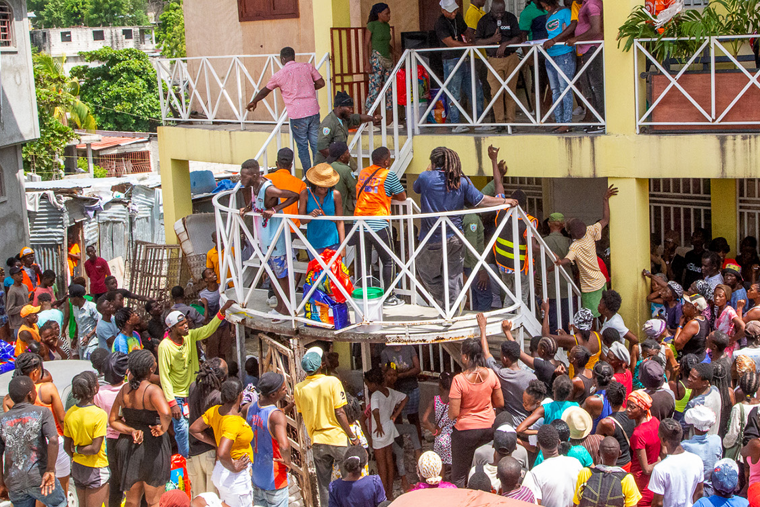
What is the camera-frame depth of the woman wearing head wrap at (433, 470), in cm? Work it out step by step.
Opposite edges: (411, 486), (457, 486)
Real size across the view ≈ 28.8 cm
Apparent size = 457 − 411 = 46 px
Focal length ≈ 890 px
Depth = focal length × real size ÷ apparent size = 890 × 28.8 ÷ 46 = 557.2 cm
